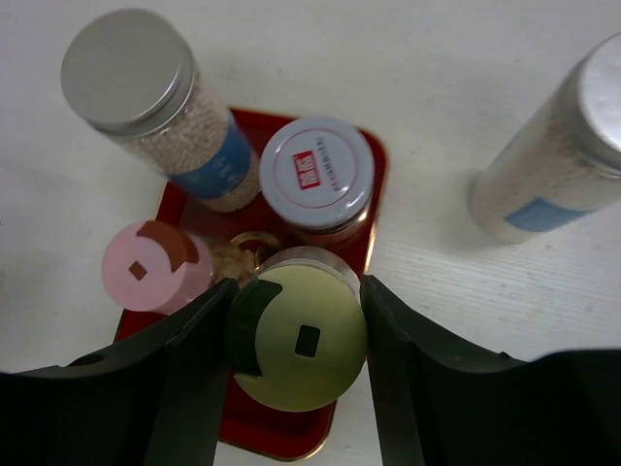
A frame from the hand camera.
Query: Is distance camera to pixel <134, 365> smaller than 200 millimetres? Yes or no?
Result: yes
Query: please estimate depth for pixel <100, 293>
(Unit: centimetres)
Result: About 30.8 centimetres from the camera.
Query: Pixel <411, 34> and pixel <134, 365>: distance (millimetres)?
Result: ~339 millimetres
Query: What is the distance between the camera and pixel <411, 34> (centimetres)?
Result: Maybe 32.0 centimetres.
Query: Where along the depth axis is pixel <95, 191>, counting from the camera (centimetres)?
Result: 32.8 centimetres from the camera.
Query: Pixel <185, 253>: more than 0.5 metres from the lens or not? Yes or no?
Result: no
